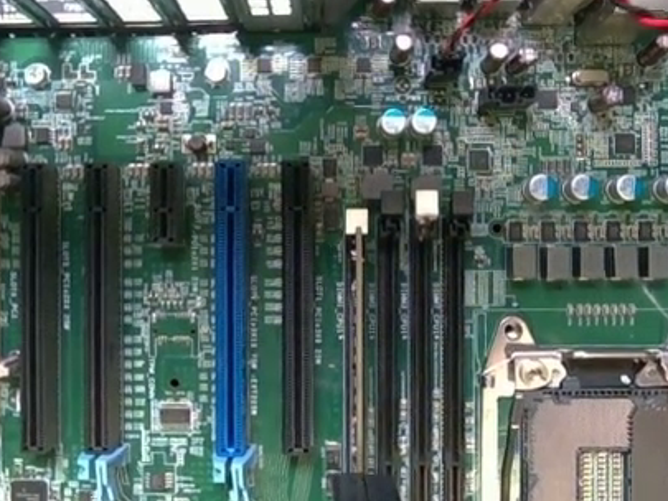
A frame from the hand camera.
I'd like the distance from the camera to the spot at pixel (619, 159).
20.8 centimetres
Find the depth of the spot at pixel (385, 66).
20.8 centimetres
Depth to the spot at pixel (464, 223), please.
19.3 centimetres
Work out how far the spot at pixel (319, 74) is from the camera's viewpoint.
20.8 centimetres
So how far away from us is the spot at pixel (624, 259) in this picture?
20.1 centimetres
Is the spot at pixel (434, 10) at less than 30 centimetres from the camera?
yep
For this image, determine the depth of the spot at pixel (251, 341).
20.6 centimetres
